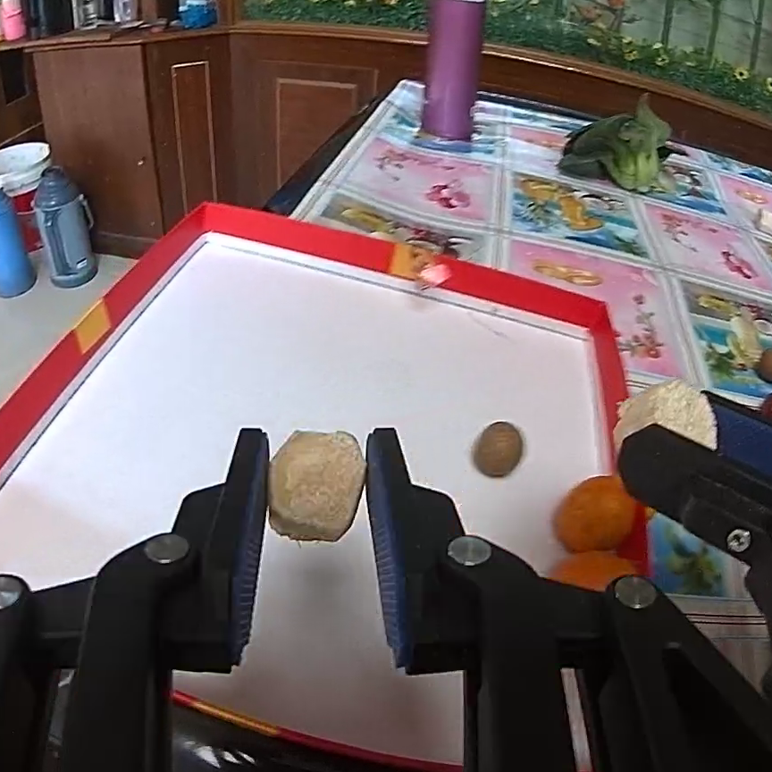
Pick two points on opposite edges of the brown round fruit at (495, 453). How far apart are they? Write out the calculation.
Real size ≈ 2.4 cm
Endpoints: (481, 473), (516, 427)
Size in the image = √((516 - 481)² + (473 - 427)²) = 58 px
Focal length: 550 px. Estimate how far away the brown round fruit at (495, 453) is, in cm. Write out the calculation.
Distance from the camera = focal length × real size / size in the image = 550 × 2.4 / 58 = 22.8 cm
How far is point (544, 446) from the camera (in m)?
0.240
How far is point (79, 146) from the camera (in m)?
1.540
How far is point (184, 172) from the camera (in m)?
1.576
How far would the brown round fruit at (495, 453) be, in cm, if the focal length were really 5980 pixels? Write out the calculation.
Distance from the camera = focal length × real size / size in the image = 5980 × 2.4 / 58 = 247.4 cm
